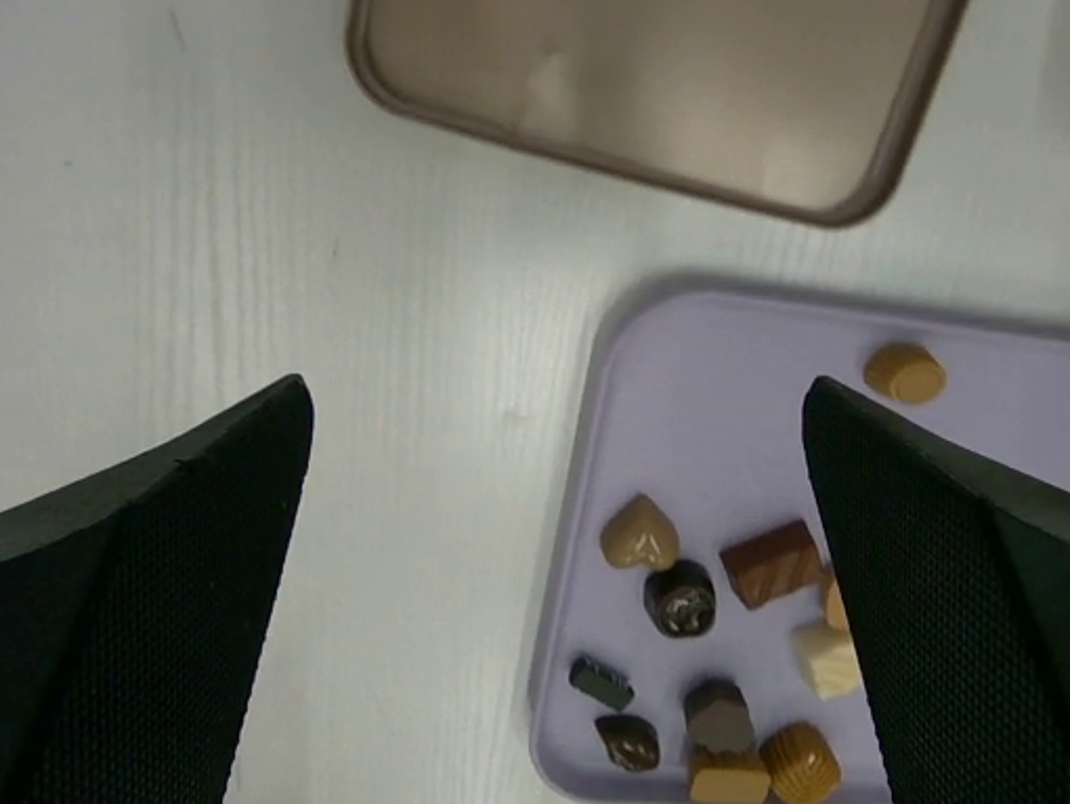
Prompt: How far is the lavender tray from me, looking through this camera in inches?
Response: Looks like 11.8 inches.

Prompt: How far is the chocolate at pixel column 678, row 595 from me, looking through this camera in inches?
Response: Looks like 12.0 inches.

